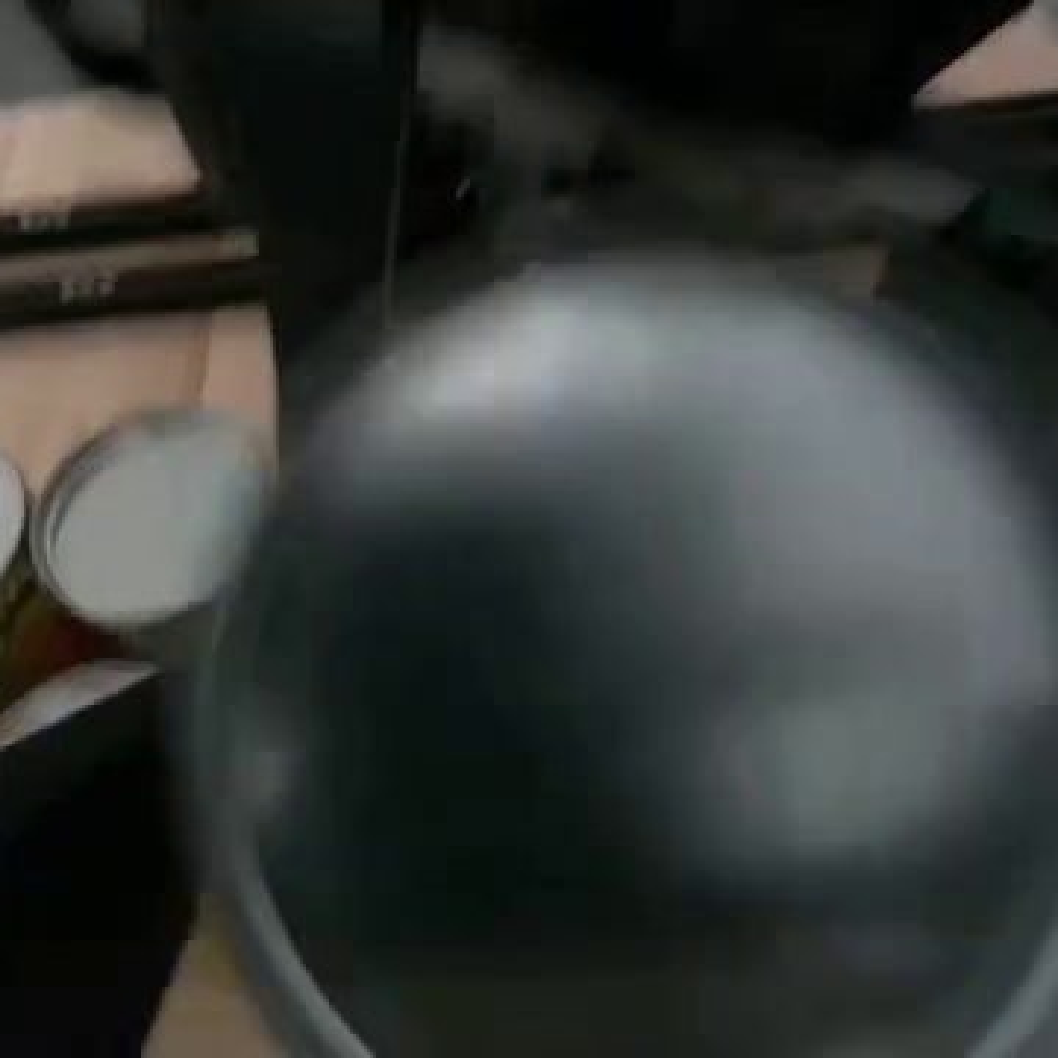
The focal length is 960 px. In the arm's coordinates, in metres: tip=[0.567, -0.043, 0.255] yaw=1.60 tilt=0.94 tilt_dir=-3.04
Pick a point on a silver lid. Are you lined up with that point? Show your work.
Silver lid: at (686, 648)
Where the gripper would land, going straight down: (588, 705)
Error right in the image ≈ 0.008 m
Error up in the image ≈ -0.011 m (measured in the arm's xy plane; from this camera angle, the point appears above the landing spot)
Image right, in the arm's axes = (cos(yaw), sin(yaw)) = (cos(1.60), sin(1.60)) = (-0.029, 1.000)
Image up, in the arm's axes = (-sin(yaw), cos(yaw)) = (-1.000, -0.029)
Move = error right × image right + error up × image up = 0.008 × (-0.029, 1.000) + (-0.011) × (-1.000, -0.029) = (0.011, 0.008) m
New position = tip + move = (0.567, -0.043) + (0.011, 0.008) = (0.578, -0.035) m
Distance to move = √(0.011² + 0.008²) = 0.014 m
Lined up (within 0.02 m)? 0.014 < 0.02, so yes
